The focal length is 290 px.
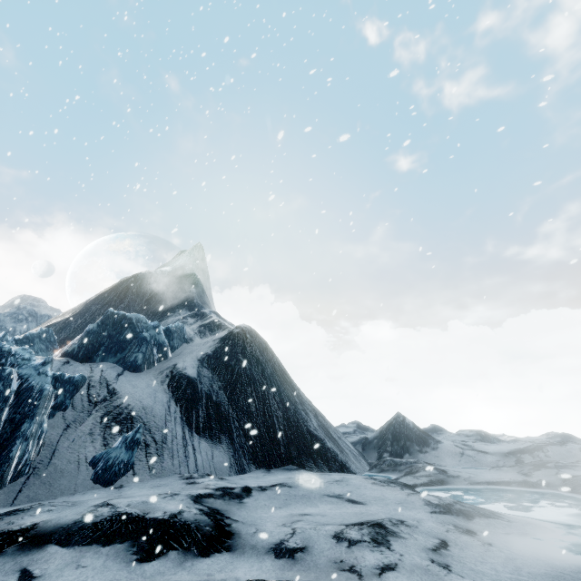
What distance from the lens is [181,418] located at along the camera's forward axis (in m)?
15.3

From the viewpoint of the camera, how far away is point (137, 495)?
29.0ft

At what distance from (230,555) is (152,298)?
38.0 metres

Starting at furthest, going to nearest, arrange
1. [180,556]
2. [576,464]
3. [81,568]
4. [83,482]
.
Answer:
1. [576,464]
2. [83,482]
3. [180,556]
4. [81,568]

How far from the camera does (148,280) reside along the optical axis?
41.7 m

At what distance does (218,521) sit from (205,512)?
54 cm

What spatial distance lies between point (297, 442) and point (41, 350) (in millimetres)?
25890

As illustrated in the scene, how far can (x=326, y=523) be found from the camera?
6.68m

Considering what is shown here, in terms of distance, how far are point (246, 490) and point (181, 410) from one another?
7505mm

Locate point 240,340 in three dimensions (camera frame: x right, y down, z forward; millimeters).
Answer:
(-3951, 3951, 22781)

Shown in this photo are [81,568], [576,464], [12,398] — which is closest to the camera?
[81,568]

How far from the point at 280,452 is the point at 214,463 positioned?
435 centimetres

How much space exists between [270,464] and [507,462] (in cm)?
1812

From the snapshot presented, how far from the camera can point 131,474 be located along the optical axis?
36.8 ft

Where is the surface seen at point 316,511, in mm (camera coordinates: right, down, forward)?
(748, 6391, 8398)

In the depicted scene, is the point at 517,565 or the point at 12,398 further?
the point at 12,398

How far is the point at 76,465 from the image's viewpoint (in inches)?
436

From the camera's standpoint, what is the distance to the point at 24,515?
256 inches

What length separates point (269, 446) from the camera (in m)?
16.4

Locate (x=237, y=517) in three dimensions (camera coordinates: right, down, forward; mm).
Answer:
(-1313, 5620, 7180)

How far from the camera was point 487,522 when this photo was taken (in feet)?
24.6

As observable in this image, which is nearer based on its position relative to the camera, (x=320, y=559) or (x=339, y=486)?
(x=320, y=559)

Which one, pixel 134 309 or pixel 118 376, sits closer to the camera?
pixel 118 376
